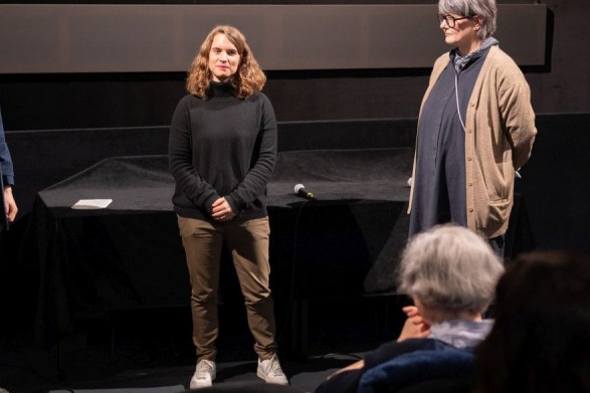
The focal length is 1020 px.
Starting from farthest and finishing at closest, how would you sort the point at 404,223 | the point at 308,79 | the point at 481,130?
the point at 308,79 → the point at 404,223 → the point at 481,130

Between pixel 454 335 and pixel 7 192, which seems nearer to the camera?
pixel 454 335

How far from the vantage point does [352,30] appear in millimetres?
5051

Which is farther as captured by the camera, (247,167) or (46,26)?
(46,26)

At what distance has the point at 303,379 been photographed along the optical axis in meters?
4.11

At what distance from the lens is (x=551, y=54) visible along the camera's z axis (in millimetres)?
5350

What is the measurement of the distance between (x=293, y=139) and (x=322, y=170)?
223 millimetres

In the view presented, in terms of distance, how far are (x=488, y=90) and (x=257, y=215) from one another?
963mm

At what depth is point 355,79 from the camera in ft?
16.8

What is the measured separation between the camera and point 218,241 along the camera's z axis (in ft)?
12.5

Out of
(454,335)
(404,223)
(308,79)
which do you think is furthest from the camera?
(308,79)

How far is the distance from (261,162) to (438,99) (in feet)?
2.27

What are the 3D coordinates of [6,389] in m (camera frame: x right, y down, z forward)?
(-1.12, 0.75, 3.94)

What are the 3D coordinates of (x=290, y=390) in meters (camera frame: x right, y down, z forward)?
(-0.01, 0.35, 1.86)

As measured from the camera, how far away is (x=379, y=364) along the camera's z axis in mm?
2083

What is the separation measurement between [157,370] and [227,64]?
4.40 feet

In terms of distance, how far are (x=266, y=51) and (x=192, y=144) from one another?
133cm

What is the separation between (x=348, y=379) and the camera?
2.21 metres

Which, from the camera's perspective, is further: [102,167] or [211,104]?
[102,167]

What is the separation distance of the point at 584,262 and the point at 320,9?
3.80m

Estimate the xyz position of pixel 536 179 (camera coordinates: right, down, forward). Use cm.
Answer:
(121, -9, 515)

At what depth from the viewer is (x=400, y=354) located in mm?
2094

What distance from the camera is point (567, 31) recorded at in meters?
5.35
